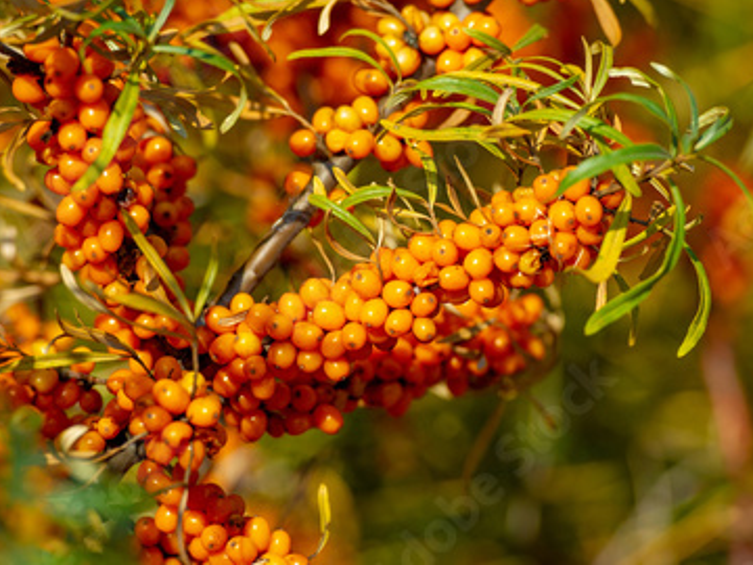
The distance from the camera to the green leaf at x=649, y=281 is 37.3cm.
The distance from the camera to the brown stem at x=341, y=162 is 42.6cm.
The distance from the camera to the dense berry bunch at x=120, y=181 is 39.4cm.
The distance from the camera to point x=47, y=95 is 39.5cm.
